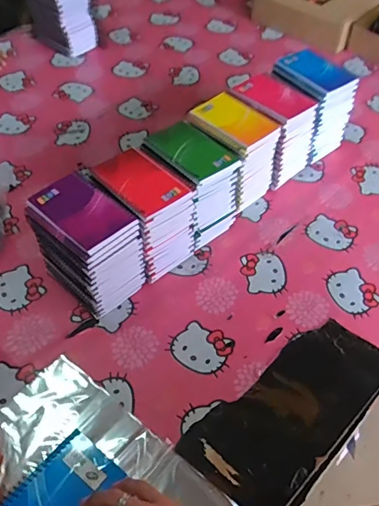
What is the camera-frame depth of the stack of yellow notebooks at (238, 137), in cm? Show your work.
Edges: (209, 99), (264, 195)
Real size parallel to the image plane ~ 19.0 cm
Size in the image = sqrt((264 - 209)**2 + (195 - 99)**2) = 111 px
Focal length ~ 460 px
Distance from the camera = focal length * real size / size in the image = 460 * 19.0 / 111 = 78.7 cm
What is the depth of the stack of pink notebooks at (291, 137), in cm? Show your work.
Edges: (257, 74), (298, 173)
Real size parallel to the image plane ~ 19.5 cm
Size in the image = sqrt((298 - 257)**2 + (173 - 74)**2) = 107 px
Distance from the camera = focal length * real size / size in the image = 460 * 19.5 / 107 = 83.8 cm
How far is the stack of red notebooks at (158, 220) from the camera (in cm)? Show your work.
Edges: (124, 152), (183, 262)
Real size parallel to the image plane ~ 18.9 cm
Size in the image = sqrt((183 - 124)**2 + (262 - 152)**2) = 125 px
Distance from the camera = focal length * real size / size in the image = 460 * 18.9 / 125 = 69.6 cm
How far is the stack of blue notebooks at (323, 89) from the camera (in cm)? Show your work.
Edges: (298, 51), (336, 149)
Real size parallel to the image plane ~ 20.1 cm
Size in the image = sqrt((336 - 298)**2 + (149 - 51)**2) = 105 px
Distance from the camera = focal length * real size / size in the image = 460 * 20.1 / 105 = 88.1 cm
